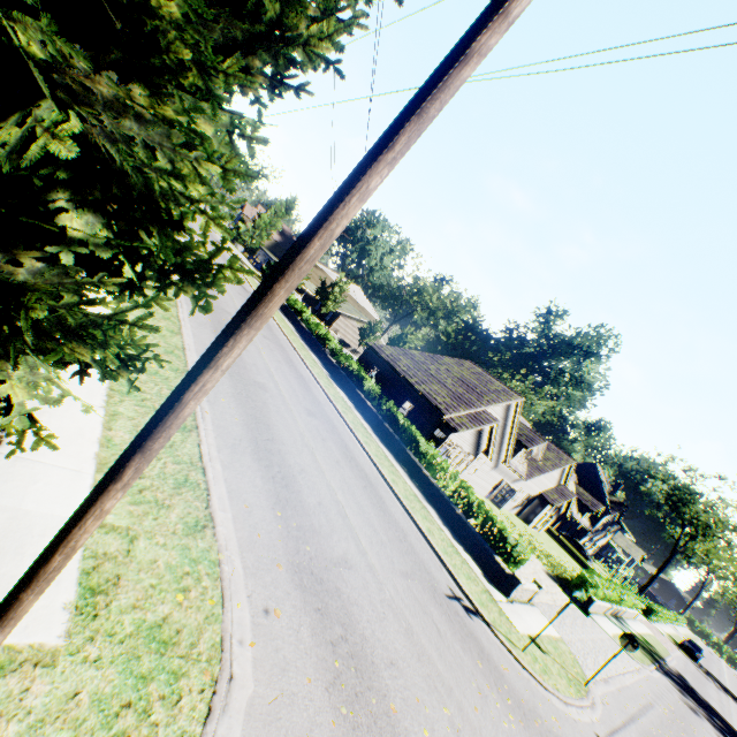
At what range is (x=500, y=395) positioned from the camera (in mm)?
25656

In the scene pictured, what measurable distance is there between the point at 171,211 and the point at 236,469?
649cm

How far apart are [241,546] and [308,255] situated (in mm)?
5824

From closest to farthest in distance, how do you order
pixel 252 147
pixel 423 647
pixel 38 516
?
1. pixel 38 516
2. pixel 252 147
3. pixel 423 647

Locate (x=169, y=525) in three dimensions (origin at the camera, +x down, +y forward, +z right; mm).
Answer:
(2398, 5621, -3030)

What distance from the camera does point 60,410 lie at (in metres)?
5.96

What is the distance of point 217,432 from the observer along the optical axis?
9.09 m

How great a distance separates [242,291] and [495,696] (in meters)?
28.5

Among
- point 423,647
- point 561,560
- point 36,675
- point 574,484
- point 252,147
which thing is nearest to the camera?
point 36,675

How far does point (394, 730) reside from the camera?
5566mm

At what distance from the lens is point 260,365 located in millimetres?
16391

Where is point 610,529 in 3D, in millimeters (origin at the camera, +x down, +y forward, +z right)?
(24508, 56219, 36981)

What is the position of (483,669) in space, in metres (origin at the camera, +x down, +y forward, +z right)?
(7.15, 8.75, 2.72)

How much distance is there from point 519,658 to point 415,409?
1533 centimetres

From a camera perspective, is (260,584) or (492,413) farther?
(492,413)

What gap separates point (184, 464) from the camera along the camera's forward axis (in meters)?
7.04

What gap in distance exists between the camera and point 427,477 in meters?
18.3

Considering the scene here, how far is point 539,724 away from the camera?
28.0 ft

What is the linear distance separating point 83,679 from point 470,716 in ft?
22.8

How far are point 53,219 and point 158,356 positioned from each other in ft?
5.52

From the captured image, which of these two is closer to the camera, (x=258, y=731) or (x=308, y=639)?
(x=258, y=731)

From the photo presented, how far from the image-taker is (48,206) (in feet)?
11.2

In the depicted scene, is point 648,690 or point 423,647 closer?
point 423,647
